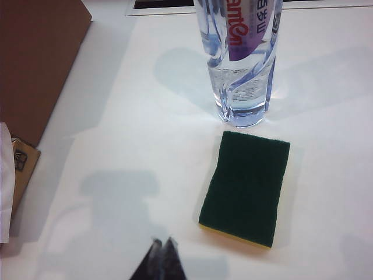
- Check whether the distance from the camera to the bottle at pixel (240, 64) exceeds 90 mm. Format: JSON
- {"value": true}
- What's the length of the vector from the bottle at pixel (240, 64) to the surface at (39, 174)? [mm] Format: JSON
- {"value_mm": 287}
- Can you tell how far the sponge at pixel (246, 187) is from the camera? [mm] Format: JSON
- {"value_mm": 257}
- How far off is the surface at (318, 114) from whoever took this picture? [mm] Format: JSON
- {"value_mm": 300}
- Is the surface at (347, 243) less than 600 mm away from where the picture was taken? Format: JSON
- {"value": true}
- Give an estimate of the distance between the sponge at pixel (246, 187) and the surface at (295, 197). [mm] Format: JSON
- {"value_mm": 54}
- depth of the surface at (339, 210)
[mm] Format: JSON
- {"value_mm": 256}
- Can you tell how much farther the camera is from the surface at (122, 39) than from the surface at (295, 197)? [mm] Format: JSON
- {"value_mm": 143}
